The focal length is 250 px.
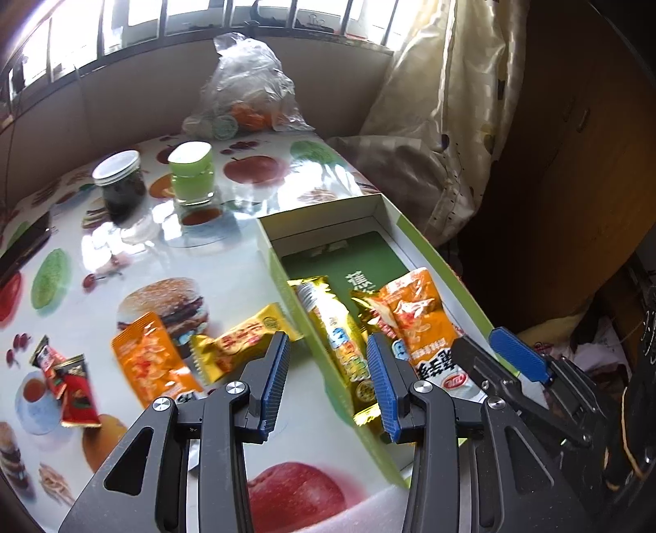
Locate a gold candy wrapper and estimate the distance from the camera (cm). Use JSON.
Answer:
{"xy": [242, 340], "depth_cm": 16.7}

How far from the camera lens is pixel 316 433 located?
15.4 centimetres

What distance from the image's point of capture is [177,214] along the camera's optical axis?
25.3 centimetres

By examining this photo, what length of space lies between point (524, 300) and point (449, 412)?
928mm

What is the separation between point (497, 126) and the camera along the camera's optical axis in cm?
41.5

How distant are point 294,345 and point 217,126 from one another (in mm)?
397

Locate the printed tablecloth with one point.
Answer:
(102, 262)

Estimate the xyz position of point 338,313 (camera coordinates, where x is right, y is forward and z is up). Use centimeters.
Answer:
(0.9, 17.5, -2.6)

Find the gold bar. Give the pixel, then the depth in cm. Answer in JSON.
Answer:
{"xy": [336, 340], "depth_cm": 16.0}

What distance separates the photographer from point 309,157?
0.369m

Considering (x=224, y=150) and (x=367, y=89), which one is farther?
(x=367, y=89)

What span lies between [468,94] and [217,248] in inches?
24.24

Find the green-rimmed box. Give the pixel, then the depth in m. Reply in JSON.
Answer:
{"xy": [316, 340], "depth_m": 0.161}

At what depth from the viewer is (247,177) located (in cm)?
31.3

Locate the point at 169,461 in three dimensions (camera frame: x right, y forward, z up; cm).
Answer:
(-4.3, 4.5, -5.1)

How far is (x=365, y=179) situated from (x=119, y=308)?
1.163 ft

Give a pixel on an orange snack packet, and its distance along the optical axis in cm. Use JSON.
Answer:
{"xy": [151, 352], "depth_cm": 15.4}

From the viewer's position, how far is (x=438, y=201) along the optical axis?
21.82 inches

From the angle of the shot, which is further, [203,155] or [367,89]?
[367,89]

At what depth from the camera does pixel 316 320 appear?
17.7 centimetres

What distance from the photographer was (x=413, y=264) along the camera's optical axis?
26.2 cm

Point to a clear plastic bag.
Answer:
(245, 85)

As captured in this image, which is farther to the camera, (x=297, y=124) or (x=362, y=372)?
(x=297, y=124)
